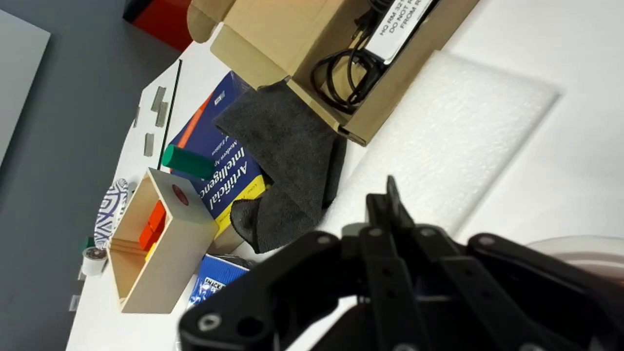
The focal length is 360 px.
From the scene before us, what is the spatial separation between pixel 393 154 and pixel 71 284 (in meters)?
1.90

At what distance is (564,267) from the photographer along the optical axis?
0.348 ft

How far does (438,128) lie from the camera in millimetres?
308

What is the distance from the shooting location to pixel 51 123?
173.6 cm

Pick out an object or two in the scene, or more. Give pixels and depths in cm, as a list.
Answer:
- white foam sheet (438,136): 30.6 cm
- white bowl (579,243): 17.5 cm

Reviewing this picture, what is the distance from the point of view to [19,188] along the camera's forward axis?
160.6 cm

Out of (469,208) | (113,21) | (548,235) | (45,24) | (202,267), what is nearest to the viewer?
(548,235)

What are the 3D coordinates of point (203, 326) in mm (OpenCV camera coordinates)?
(-26, 35, 83)

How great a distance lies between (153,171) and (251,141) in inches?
7.10

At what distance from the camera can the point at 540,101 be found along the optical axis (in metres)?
0.26

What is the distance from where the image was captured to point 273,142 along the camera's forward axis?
390 mm

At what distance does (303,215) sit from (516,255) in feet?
0.86

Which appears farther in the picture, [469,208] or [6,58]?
[6,58]

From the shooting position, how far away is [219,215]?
44.5 centimetres

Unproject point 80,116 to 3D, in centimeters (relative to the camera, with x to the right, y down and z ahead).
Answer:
(-119.5, -31.1, 182.7)

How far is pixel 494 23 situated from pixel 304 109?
7.84 inches

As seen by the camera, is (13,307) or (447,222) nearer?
(447,222)

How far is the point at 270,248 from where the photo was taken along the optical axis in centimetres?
37.4
